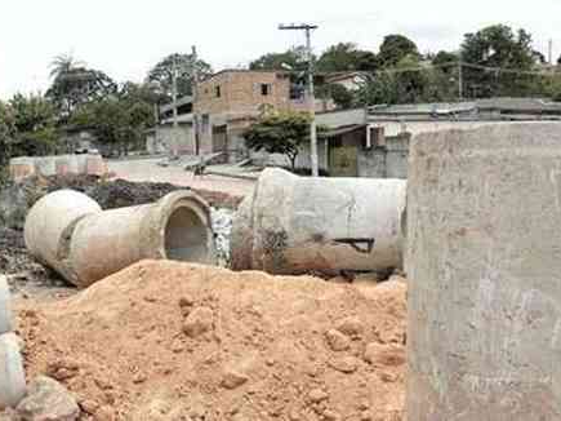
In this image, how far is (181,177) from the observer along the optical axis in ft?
119

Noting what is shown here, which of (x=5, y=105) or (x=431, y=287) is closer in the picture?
(x=431, y=287)

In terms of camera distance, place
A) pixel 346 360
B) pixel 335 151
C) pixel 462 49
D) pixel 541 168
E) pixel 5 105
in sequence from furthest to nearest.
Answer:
pixel 462 49, pixel 335 151, pixel 5 105, pixel 346 360, pixel 541 168

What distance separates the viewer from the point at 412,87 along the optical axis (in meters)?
50.4

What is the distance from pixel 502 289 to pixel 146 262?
4.92m

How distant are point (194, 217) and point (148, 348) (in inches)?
217

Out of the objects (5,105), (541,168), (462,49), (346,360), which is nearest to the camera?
(541,168)

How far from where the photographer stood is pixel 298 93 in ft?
182

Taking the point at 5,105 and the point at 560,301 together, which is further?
the point at 5,105

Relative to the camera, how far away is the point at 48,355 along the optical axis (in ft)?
16.6

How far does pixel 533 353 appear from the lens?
2.35 m

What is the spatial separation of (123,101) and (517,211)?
214 feet

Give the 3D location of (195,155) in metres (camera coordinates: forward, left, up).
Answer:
(51.61, 5.48, 3.53)

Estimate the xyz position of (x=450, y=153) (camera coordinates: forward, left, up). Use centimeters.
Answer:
(248, -51, 17)

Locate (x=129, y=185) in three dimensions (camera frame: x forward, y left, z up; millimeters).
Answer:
(22759, 4298, 717)

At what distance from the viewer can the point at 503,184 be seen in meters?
2.34

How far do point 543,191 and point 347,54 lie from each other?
6678 cm

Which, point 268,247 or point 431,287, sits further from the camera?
point 268,247

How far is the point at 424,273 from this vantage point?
8.59ft

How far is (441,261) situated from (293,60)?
74993mm

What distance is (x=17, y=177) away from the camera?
95.5 ft

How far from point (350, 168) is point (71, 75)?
46721 mm

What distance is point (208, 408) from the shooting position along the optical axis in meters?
4.52
